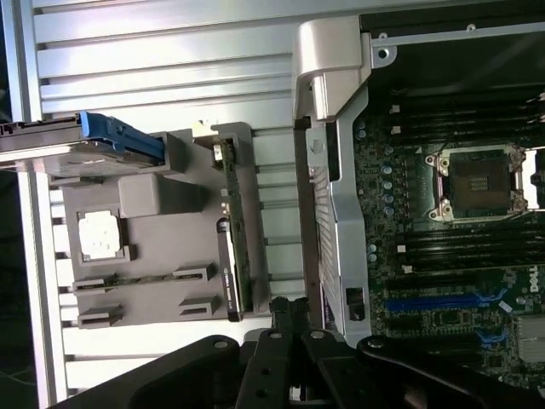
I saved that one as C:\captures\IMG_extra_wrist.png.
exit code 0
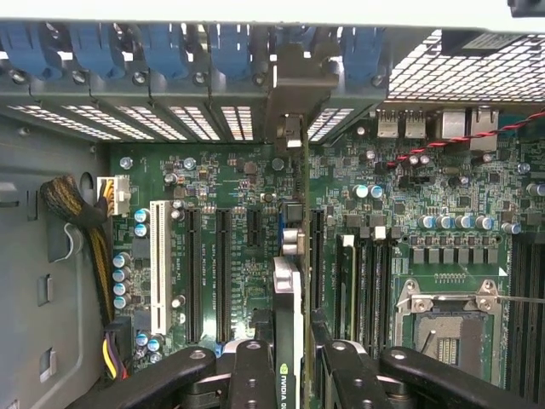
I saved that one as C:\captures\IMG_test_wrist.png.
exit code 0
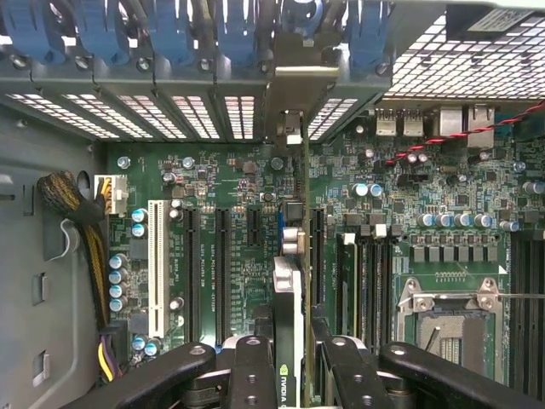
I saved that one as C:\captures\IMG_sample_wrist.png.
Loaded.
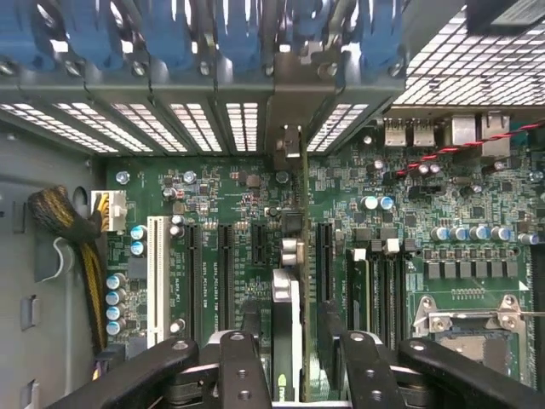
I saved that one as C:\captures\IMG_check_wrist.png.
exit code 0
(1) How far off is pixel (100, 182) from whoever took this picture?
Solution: about 0.212 metres
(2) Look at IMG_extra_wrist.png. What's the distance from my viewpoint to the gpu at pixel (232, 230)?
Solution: about 0.286 metres
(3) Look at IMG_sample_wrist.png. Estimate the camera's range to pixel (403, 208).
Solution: about 0.231 metres
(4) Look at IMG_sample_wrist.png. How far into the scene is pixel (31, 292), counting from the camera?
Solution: about 0.156 metres
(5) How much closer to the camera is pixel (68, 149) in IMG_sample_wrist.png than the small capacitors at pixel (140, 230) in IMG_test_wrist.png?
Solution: 0.031 metres
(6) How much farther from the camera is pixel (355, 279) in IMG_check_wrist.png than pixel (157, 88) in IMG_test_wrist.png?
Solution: 0.091 metres
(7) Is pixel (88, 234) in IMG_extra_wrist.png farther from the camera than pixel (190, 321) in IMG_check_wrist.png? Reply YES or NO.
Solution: YES
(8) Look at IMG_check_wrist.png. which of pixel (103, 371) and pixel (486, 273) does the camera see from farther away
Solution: pixel (486, 273)
